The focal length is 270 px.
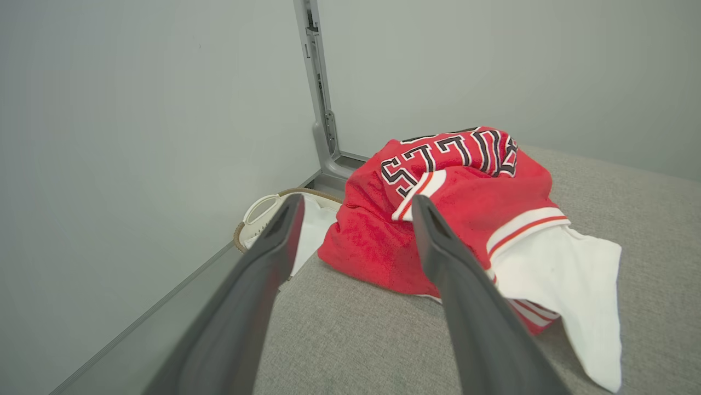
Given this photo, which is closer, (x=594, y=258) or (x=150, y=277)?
(x=594, y=258)

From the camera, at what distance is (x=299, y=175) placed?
0.857m

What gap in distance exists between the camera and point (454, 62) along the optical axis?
2.073 ft

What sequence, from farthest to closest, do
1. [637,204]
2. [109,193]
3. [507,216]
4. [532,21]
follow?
[532,21] > [109,193] > [637,204] > [507,216]

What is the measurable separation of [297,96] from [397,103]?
0.288 metres

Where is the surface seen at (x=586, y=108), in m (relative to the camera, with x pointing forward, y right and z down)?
(0.540, 0.497, -0.168)

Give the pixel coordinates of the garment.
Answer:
(449,219)

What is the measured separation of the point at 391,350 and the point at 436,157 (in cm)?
15.8

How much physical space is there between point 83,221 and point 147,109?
21.6 cm

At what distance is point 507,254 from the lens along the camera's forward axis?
19.2cm

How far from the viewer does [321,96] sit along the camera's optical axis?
88.1cm

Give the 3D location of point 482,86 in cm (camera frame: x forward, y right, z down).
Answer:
(62.9, 31.5, -24.5)

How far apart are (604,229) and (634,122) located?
453 millimetres

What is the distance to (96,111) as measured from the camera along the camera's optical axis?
0.401m

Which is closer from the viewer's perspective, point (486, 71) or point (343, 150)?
point (486, 71)

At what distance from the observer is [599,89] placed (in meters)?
0.510

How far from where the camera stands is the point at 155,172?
504mm

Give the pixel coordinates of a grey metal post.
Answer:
[323, 109]

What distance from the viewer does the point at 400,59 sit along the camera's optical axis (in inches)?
27.54
